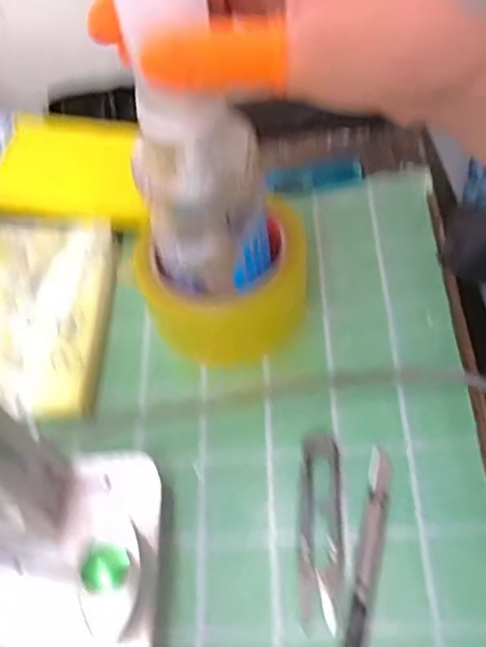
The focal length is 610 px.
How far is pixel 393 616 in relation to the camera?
27.4 centimetres

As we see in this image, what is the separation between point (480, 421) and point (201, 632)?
0.186 meters

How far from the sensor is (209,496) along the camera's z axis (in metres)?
0.323

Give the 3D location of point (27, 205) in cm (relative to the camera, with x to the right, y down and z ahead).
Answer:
(-14.9, -7.7, 44.2)

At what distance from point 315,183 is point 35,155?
19.8cm

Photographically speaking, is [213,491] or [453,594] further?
[213,491]

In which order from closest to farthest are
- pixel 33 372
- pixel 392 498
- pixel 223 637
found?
1. pixel 223 637
2. pixel 392 498
3. pixel 33 372

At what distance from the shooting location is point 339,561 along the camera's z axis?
0.292m

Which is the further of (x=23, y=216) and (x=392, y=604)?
(x=23, y=216)

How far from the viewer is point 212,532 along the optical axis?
12.22 inches

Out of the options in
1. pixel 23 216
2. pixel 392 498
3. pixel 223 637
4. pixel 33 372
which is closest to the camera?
pixel 223 637

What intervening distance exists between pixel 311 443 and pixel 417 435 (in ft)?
0.188

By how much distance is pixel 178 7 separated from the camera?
0.838ft

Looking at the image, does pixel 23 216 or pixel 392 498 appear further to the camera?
pixel 23 216

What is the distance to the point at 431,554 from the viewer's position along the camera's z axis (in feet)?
0.955

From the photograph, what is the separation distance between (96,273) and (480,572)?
0.955 ft

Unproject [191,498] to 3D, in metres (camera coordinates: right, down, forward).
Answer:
(-0.028, 0.098, 0.324)

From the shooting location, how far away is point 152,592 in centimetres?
27.8

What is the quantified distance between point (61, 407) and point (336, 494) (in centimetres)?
17.0

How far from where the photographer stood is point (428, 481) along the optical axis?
31.2 cm

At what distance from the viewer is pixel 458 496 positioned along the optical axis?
306 millimetres

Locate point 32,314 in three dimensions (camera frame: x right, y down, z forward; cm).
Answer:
(-13.4, -0.3, 39.2)

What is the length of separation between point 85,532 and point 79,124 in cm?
30.6
